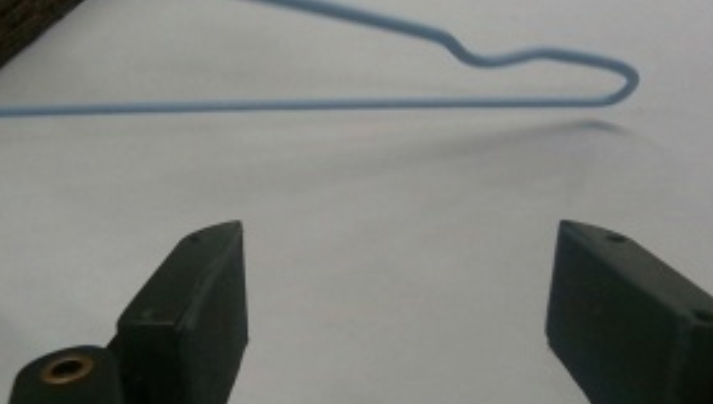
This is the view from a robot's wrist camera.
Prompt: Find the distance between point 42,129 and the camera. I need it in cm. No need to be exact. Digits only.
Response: 31

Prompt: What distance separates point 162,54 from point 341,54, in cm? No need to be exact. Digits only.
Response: 11

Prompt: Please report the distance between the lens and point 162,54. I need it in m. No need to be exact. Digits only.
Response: 0.33

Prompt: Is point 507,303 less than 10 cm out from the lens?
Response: no

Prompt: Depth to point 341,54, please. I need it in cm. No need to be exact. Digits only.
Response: 29

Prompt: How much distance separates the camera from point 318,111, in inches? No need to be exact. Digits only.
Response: 11

